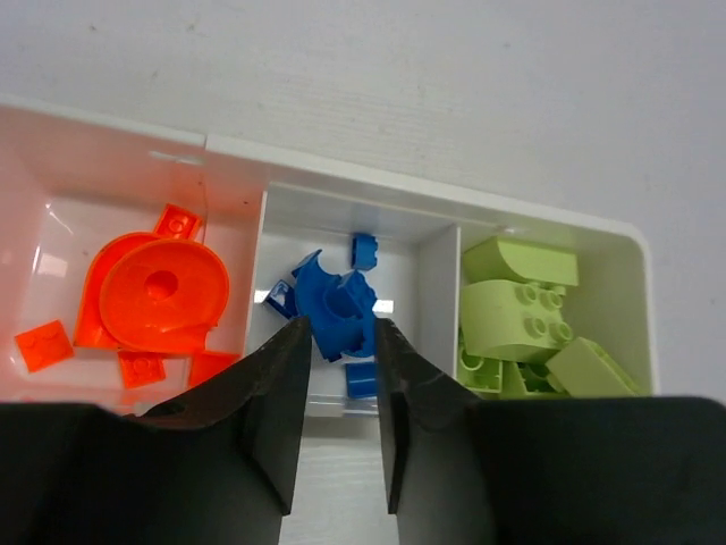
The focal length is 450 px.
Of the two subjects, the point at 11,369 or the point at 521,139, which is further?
the point at 521,139

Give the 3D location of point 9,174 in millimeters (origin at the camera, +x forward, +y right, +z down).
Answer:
(158, -128, -38)

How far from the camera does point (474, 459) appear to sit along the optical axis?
1.46 inches

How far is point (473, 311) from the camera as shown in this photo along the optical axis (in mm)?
198

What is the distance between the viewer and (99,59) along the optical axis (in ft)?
0.674

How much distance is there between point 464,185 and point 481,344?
4.12 inches

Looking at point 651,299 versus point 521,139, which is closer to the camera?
point 651,299

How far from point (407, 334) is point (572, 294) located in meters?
0.092

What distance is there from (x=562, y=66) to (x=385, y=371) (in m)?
0.288

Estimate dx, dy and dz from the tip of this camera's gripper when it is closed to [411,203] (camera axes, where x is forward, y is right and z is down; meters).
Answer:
(0.033, 0.025, -0.047)

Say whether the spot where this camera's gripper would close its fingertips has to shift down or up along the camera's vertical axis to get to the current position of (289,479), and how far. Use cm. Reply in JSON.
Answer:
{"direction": "down", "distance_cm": 3.2}

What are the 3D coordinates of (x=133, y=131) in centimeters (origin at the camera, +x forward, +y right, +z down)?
(14.6, -7.7, -4.9)

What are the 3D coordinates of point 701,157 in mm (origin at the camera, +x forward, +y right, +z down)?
(325, 249, -90)

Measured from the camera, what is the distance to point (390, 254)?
227mm

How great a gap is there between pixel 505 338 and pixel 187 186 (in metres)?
0.145

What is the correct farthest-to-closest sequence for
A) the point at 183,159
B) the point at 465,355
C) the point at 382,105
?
the point at 382,105, the point at 465,355, the point at 183,159

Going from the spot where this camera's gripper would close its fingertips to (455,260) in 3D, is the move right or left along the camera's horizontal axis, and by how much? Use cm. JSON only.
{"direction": "right", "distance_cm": 4.5}

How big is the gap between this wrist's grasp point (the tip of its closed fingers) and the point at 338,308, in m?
0.036

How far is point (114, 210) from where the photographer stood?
0.194 metres

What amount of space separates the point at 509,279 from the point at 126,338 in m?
0.168

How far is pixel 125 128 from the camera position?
145 mm

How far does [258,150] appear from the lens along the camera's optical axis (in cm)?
15.6

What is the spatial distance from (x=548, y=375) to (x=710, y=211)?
0.227 metres

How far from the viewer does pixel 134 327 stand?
16.4 centimetres

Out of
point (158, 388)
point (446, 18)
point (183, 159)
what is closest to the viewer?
point (183, 159)

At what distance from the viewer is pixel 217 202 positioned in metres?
0.189

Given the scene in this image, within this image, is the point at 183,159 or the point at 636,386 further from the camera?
the point at 636,386
